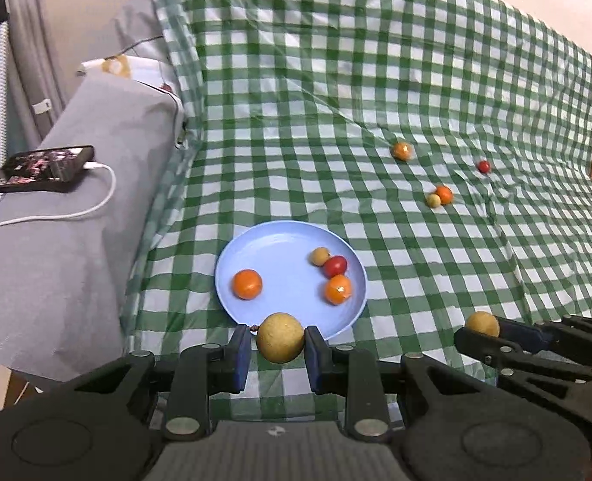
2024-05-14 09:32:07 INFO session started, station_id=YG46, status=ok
how far away is the green-and-white checked cloth at pixel (374,76) from the phone at pixel (42,169)
[centimeters]
=> 68.7 cm
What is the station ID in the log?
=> YG46
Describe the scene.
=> A black gripper holds a tan round item above a checked green-and-white cloth. Below it is a pale blue plate with several small round items in orange, red and tan, and a few more lie on the cloth. Grey fabric and a dark device with a white cable are on the left, and another black robot arm is at the right.
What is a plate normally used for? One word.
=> Serving
